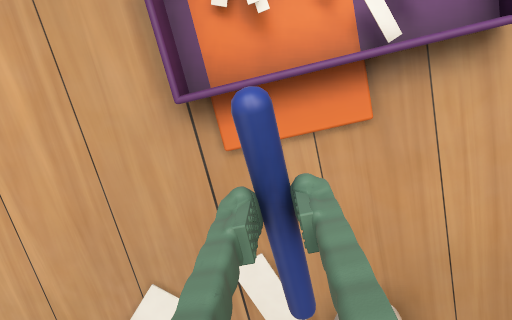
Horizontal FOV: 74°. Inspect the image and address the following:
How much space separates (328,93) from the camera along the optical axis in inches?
15.24

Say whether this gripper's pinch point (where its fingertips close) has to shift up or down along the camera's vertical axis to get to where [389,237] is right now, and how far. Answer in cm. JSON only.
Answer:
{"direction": "down", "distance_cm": 7.7}

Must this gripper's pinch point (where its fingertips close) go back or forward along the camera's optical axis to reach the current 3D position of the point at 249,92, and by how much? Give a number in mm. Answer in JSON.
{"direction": "back", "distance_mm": 33}

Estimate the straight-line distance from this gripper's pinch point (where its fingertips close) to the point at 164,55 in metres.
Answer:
0.237

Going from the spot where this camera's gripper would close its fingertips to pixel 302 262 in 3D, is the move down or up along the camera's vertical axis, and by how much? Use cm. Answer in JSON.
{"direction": "down", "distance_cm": 3.5}

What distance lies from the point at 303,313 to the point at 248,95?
0.146m

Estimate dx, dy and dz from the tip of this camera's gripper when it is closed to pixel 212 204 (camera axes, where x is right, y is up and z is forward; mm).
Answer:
(-67, -35, 267)

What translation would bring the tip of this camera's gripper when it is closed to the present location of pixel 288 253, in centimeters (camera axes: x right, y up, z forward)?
(0.7, -2.7, 1.0)

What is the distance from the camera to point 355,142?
408mm

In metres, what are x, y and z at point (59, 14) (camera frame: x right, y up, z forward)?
(-0.224, 0.166, 0.387)

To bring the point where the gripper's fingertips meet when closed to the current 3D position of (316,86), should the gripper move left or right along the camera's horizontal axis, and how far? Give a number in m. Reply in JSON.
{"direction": "right", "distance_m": 0.058}

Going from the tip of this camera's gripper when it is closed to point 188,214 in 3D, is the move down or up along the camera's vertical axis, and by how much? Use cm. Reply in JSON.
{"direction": "down", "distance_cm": 4.8}

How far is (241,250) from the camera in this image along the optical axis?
0.456 feet

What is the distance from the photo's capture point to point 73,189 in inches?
17.46

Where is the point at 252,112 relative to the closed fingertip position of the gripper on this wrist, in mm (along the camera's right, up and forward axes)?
(-12, 42, -34)

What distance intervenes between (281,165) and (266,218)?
0.032m

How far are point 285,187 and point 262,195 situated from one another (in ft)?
0.038

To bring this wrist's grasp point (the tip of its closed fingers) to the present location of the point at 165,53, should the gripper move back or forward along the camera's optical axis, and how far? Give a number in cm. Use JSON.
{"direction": "forward", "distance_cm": 17.1}

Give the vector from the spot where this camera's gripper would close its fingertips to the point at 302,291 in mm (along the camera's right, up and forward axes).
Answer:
(17, -55, 29)

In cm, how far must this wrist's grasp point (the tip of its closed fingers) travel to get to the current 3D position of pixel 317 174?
25.8
